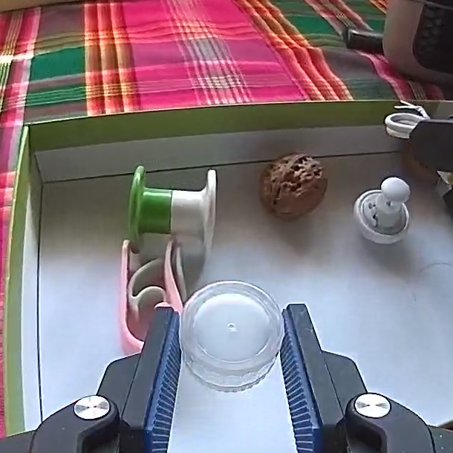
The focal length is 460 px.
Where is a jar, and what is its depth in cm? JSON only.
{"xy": [232, 340], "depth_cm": 11.3}
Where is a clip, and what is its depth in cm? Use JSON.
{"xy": [147, 292], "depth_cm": 15.4}
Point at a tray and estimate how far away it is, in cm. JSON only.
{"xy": [376, 321], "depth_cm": 17.1}
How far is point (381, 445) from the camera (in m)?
0.068
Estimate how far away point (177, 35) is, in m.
0.306
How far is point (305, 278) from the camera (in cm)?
18.2
